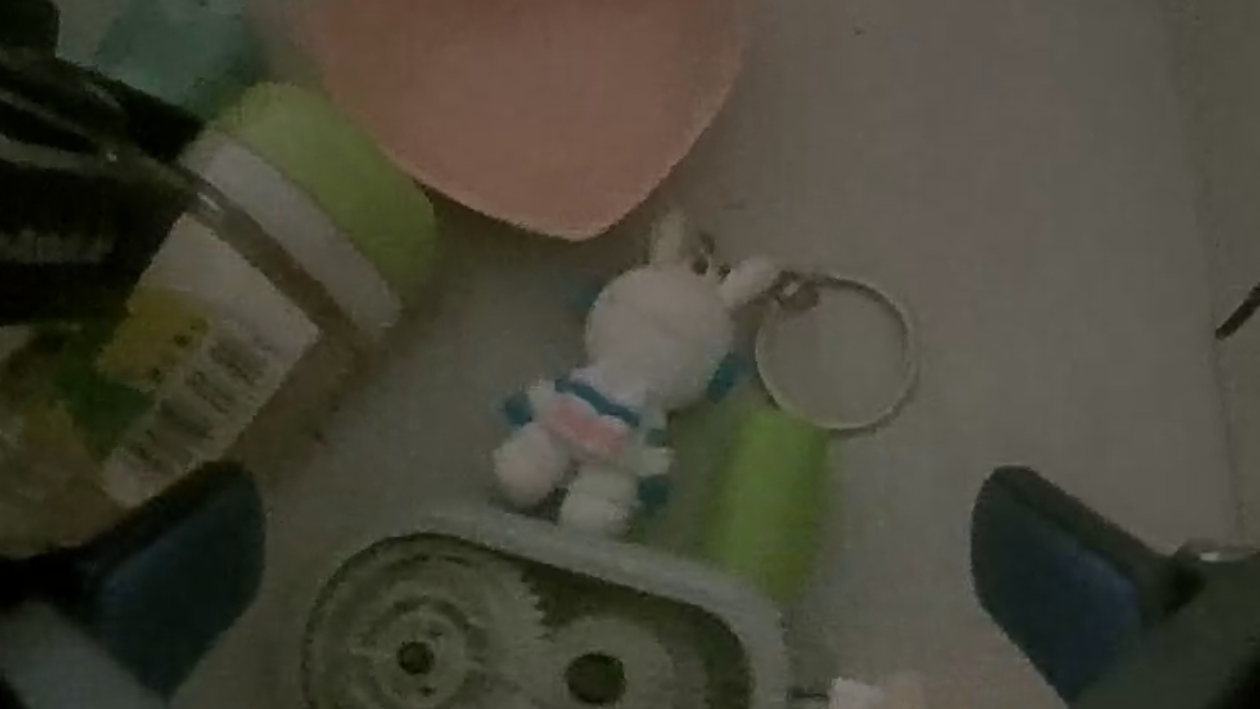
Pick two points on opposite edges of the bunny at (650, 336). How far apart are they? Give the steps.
True span ≈ 4.4 cm
Edges: (562, 491), (699, 251)
Apparent span = sqrt((699 - 562)^2 + (491 - 251)^2) = 276 px
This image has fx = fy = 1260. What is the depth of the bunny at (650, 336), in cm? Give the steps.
Depth = focal length * true span / apparent span = 1260 * 4.4 / 276 = 20.1 cm
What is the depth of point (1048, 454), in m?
0.198
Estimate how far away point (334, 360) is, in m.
0.193
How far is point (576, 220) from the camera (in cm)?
19.7
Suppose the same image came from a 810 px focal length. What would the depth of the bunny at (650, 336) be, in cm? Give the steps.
Depth = focal length * true span / apparent span = 810 * 4.4 / 276 = 12.9 cm
